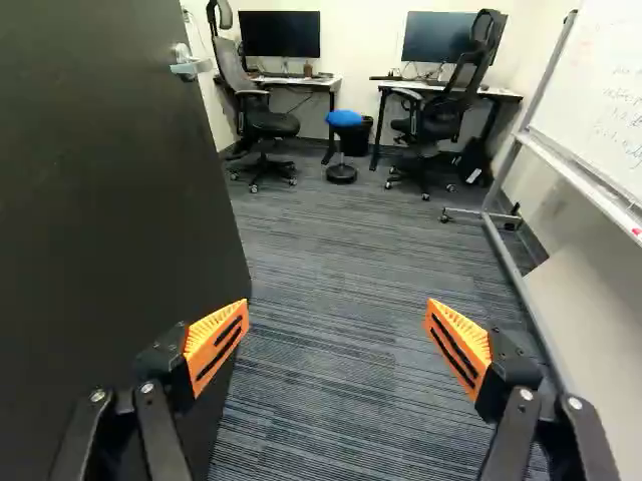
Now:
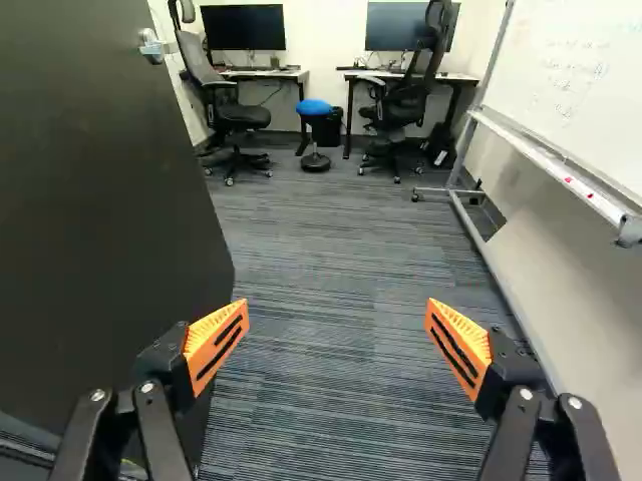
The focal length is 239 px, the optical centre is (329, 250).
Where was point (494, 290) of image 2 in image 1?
[530, 333]
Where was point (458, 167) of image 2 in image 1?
[496, 190]
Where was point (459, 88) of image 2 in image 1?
[500, 103]
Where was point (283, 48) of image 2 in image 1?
[317, 56]
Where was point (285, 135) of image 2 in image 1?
[312, 142]
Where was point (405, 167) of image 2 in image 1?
[435, 184]
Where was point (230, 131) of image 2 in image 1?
[258, 139]
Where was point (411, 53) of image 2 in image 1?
[451, 66]
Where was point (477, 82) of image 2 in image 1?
[521, 99]
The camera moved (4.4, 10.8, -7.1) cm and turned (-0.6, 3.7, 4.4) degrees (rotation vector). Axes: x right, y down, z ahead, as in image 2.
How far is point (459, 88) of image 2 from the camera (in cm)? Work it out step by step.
Match in image 1: (500, 103)
Lens distortion: small
Without the rotation = (500, 103) rotated by (0.6, -3.7, -4.4) degrees = (467, 94)
Disparity in x = 467 - 459 = 8 px, too small to triangulate
Depth by eye ≈ 247.8 cm
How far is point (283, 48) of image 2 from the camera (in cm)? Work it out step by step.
Match in image 1: (317, 56)
Lens distortion: small
Without the rotation = (317, 56) rotated by (0.6, -3.7, -4.4) degrees = (286, 52)
Disparity in y = 52 - 48 = 4 px, too small to triangulate
Depth by eye ≈ 246.0 cm
